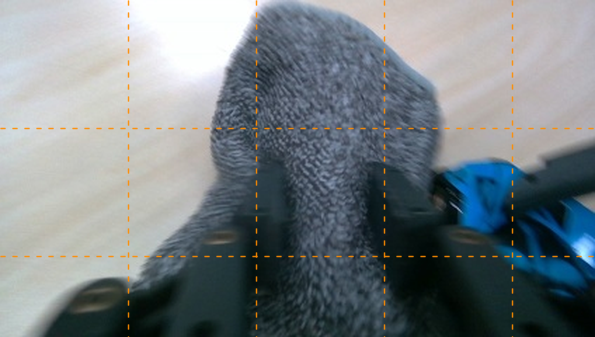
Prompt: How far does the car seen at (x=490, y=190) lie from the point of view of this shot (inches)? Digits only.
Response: 4.8

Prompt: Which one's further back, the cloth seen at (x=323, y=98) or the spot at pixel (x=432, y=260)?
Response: cloth seen at (x=323, y=98)

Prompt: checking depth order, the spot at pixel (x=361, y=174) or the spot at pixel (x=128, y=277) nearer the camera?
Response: spot at pixel (x=361, y=174)

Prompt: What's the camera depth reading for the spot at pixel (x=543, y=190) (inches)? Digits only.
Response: 3.8

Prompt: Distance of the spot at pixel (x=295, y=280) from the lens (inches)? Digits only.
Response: 3.2

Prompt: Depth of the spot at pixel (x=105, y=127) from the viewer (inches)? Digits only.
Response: 5.6

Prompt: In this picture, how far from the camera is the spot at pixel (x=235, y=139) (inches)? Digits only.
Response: 3.7

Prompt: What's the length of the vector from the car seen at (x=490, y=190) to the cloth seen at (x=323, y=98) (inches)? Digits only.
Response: 3.2

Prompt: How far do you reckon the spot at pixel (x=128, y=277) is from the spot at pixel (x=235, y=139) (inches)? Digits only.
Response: 2.7

